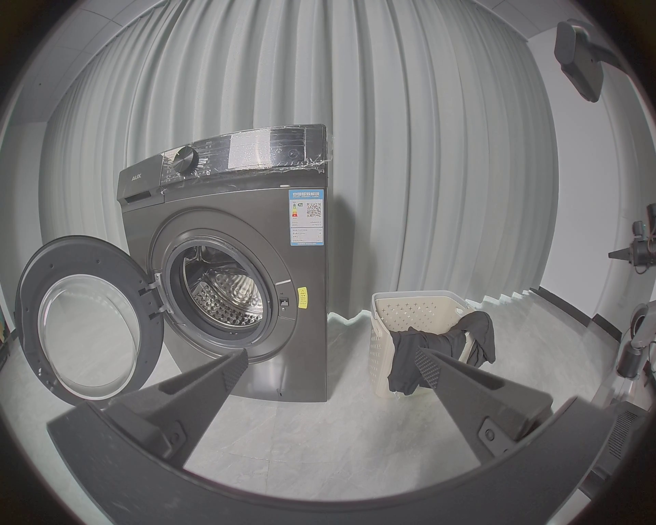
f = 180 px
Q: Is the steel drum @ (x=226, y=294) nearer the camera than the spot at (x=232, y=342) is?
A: No
